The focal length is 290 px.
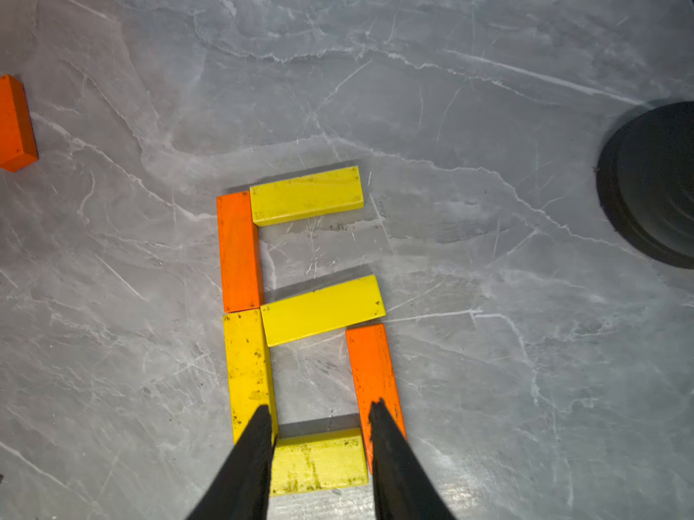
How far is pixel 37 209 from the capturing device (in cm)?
25.0

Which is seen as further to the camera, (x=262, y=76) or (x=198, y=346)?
(x=262, y=76)

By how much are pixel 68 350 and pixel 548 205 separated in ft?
1.337

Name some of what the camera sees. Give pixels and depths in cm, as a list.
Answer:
- orange side block (371, 368): 21.0 cm
- grey marbled desk (499, 360): 22.3 cm
- yellow bottom block (319, 463): 20.1 cm

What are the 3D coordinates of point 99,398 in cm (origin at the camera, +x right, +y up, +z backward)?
(-20.3, -10.6, -22.3)

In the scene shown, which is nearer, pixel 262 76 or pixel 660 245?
pixel 660 245

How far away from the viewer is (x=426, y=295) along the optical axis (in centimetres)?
23.1

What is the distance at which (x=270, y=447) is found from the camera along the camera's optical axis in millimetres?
90

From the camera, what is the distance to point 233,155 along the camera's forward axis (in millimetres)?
253

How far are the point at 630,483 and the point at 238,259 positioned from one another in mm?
302

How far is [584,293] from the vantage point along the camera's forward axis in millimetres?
229

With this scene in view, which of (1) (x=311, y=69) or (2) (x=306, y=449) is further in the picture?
(1) (x=311, y=69)

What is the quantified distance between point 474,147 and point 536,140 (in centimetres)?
4.8

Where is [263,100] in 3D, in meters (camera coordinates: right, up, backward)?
(-0.078, 0.137, -0.260)

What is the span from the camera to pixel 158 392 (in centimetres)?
22.4

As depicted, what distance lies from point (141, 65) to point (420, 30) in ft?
0.887

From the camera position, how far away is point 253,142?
0.254 m

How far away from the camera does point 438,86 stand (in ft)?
0.844
